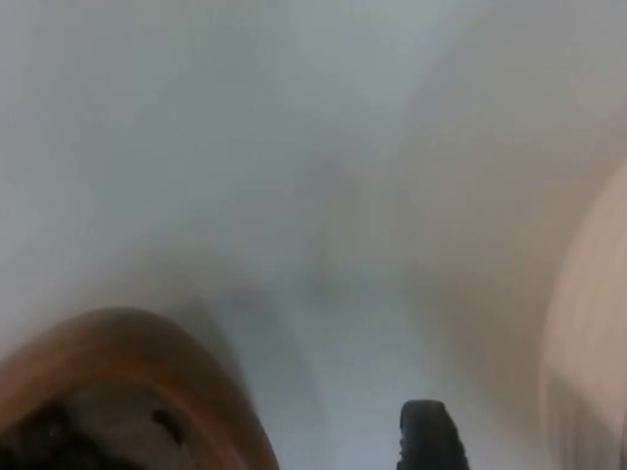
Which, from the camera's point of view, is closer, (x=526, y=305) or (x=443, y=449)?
(x=443, y=449)

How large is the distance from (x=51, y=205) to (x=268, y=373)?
5.7 centimetres

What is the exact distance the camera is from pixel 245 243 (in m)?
0.154

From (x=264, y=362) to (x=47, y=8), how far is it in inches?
3.25

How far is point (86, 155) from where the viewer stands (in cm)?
14.5

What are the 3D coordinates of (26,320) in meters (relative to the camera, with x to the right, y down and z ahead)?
(-0.057, 0.017, 0.147)

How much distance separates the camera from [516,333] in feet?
0.555

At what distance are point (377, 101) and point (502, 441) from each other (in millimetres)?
84

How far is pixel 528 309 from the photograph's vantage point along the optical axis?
6.65 inches

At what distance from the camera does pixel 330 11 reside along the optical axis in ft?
0.497

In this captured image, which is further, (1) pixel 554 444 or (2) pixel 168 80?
(1) pixel 554 444

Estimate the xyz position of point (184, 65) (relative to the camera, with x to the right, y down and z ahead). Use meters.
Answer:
(-0.026, -0.034, 0.147)

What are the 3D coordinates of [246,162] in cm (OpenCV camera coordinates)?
(-1.4, -1.5, 15.2)

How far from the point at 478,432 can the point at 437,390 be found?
0.58 inches

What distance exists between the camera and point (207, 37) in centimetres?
14.7

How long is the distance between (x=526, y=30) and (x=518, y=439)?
93 mm

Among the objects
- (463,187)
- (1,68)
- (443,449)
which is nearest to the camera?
(443,449)

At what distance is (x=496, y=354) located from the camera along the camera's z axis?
0.554 feet

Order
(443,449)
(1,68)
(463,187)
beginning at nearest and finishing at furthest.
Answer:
(443,449) < (1,68) < (463,187)

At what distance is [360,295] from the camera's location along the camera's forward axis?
0.526ft

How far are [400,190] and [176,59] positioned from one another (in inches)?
2.13

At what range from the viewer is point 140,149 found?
0.147 metres
